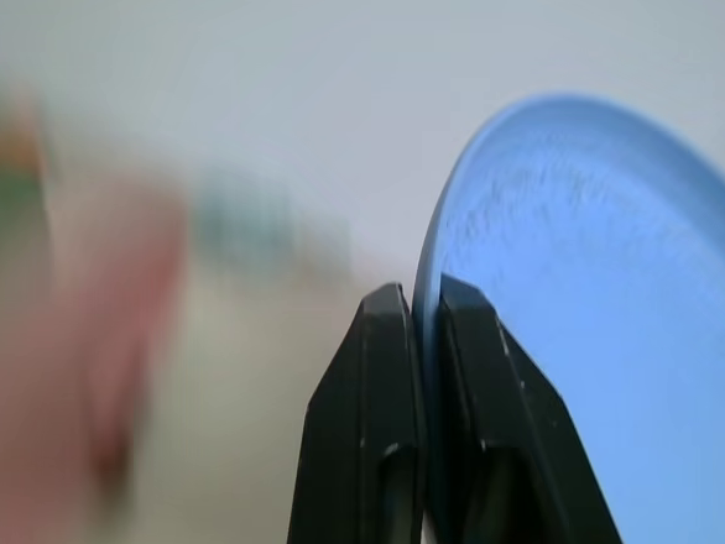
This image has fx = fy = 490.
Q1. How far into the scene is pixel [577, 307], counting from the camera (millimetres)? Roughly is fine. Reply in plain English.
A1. Seen from the camera, pixel [577, 307] lies at a depth of 140 mm.

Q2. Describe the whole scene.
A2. A black two-fingered gripper pinches the rim of a round, light blue dish that fills much of the right side. Behind it, the background is very blurry, with a pale surface, a reddish-pink shape on the left and a faint teal patch farther back.

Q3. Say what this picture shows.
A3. It shows a black gripper holding a light blue plate by its edge in front of a blurred, pale background.

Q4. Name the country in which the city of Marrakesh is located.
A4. Marrakesh is in Morocco.

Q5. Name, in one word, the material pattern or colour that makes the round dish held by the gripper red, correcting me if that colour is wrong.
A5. Blue

